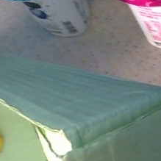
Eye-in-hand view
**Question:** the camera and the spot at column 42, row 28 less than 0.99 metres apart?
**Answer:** Yes.

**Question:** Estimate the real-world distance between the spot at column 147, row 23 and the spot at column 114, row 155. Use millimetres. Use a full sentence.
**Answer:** The spot at column 147, row 23 and the spot at column 114, row 155 are 218 millimetres apart.

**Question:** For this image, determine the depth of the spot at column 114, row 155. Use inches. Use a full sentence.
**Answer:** The camera sees the spot at column 114, row 155 at a depth of 3.0 inches.

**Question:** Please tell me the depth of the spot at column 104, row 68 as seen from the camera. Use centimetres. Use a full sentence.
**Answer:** From the lens, the spot at column 104, row 68 is about 33.3 centimetres away.

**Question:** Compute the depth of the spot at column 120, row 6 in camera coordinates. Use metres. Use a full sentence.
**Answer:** The z-distance from the camera to the spot at column 120, row 6 is 0.363 metres.

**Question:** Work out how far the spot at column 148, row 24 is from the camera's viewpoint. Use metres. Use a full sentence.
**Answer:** Seen from the camera, the spot at column 148, row 24 lies at a depth of 0.275 metres.

